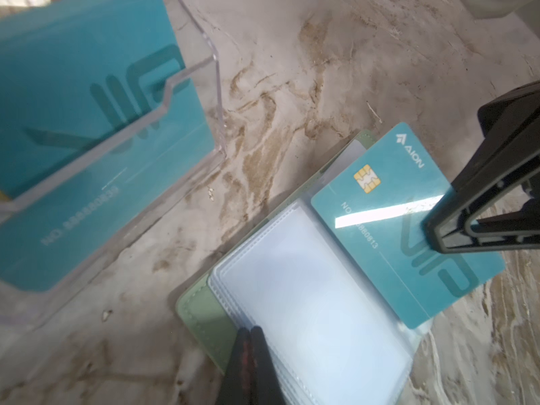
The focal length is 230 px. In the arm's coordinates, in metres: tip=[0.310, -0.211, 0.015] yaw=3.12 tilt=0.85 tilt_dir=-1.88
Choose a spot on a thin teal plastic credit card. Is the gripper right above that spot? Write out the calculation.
Thin teal plastic credit card: at (385, 224)
Spot straight below the gripper: (241, 342)
Error right in the image ≈ 0.064 m
Error up in the image ≈ 0.047 m
Image right, in the arm's axes = (cos(yaw), sin(yaw)) = (cos(3.12), sin(3.12)) = (-1.000, 0.022)
Image up, in the arm's axes = (-sin(yaw), cos(yaw)) = (-0.022, -1.000)
Move = error right * image right + error up * image up = 0.064 * (-1.000, 0.022) + 0.047 * (-0.022, -1.000) = (-0.065, -0.046) m
Goal = tip + move = (0.310, -0.211) + (-0.065, -0.046) = (0.245, -0.257) m
Length of the move = sqrt((-0.065)^2 + (-0.046)^2) = 0.080 m
Lined up (within 0.02 m)? 0.080 >= 0.02, so no
